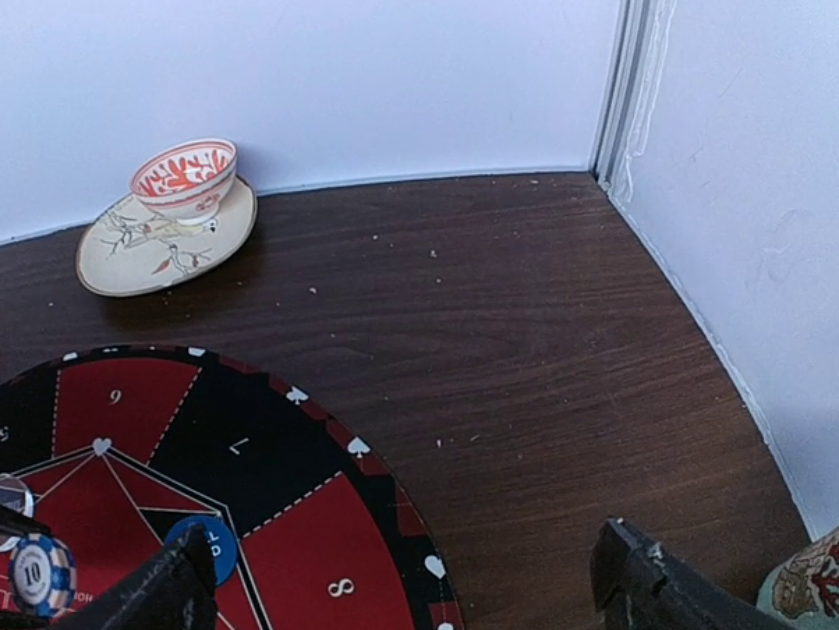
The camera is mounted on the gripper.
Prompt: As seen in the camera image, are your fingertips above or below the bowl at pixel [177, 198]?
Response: below

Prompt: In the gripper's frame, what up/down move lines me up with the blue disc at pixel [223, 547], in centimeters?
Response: 14 centimetres down

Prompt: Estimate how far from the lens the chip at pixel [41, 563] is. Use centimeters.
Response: 14 centimetres

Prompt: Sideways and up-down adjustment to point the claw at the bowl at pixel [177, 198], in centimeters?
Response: 20 centimetres to the left, then 2 centimetres up

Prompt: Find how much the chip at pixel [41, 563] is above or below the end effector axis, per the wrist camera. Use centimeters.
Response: 7 centimetres down

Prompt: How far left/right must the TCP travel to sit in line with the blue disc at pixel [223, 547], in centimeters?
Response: 11 centimetres to the left

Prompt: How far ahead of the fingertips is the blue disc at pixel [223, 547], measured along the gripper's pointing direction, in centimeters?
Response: 10 centimetres

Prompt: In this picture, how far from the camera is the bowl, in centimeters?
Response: 39 centimetres

